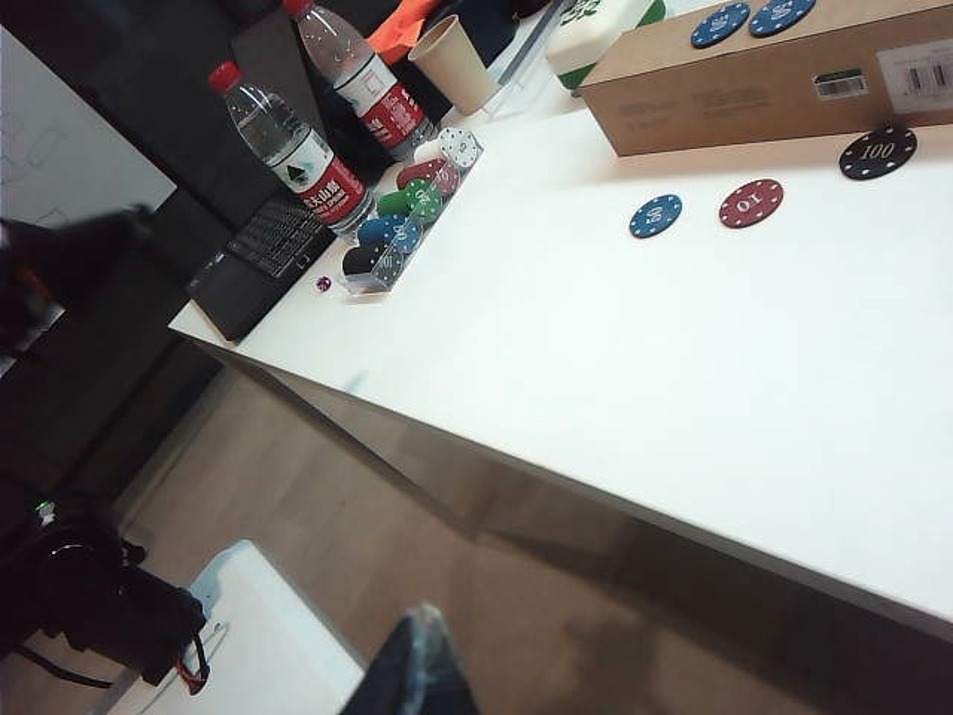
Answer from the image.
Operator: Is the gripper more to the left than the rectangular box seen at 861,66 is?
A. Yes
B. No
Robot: A
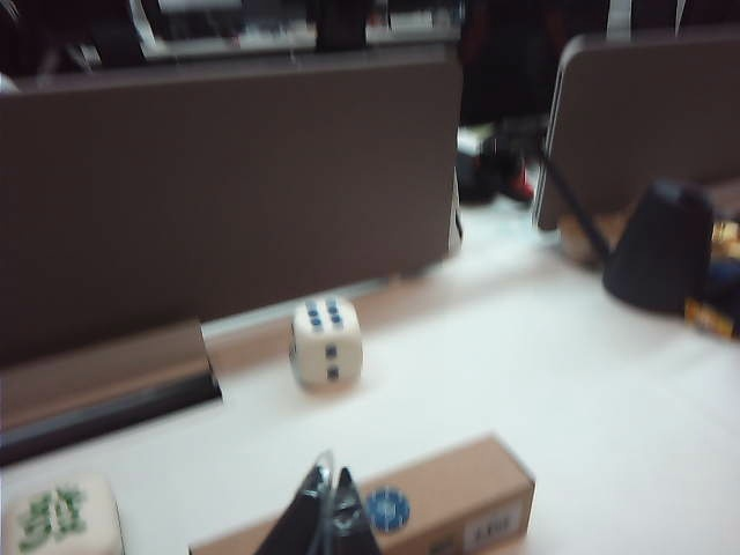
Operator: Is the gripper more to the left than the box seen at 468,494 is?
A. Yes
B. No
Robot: A
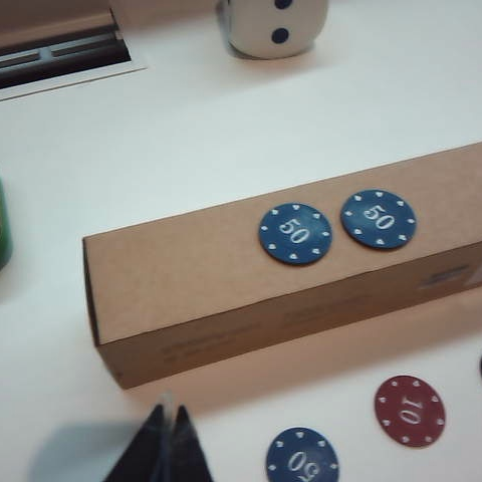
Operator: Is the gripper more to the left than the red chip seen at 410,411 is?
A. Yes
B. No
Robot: A
